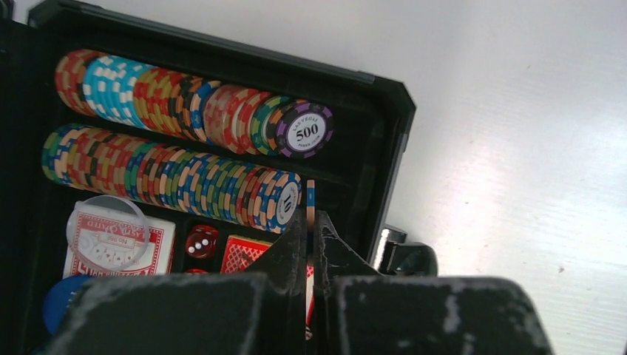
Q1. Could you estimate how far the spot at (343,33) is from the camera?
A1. 21.9 centimeters

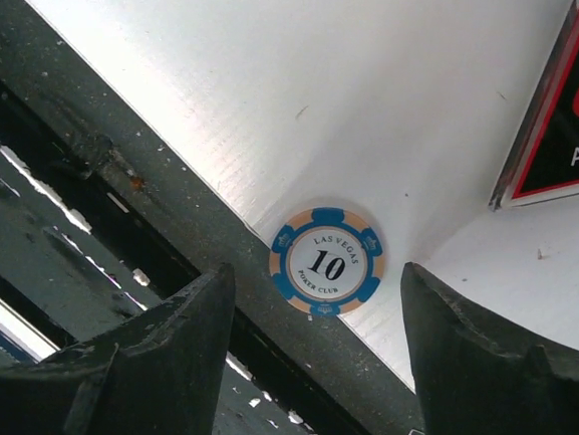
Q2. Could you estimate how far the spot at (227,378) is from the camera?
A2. 16.9 centimeters

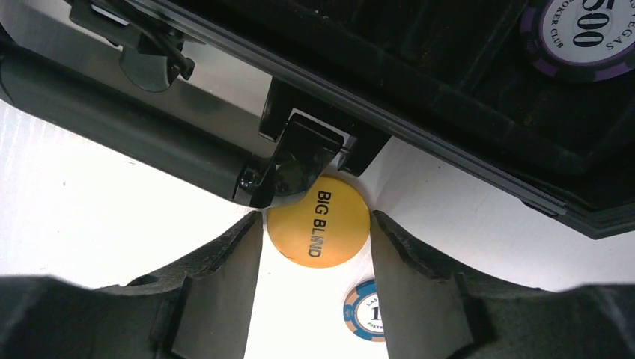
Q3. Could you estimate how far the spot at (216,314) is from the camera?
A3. 8.2 centimeters

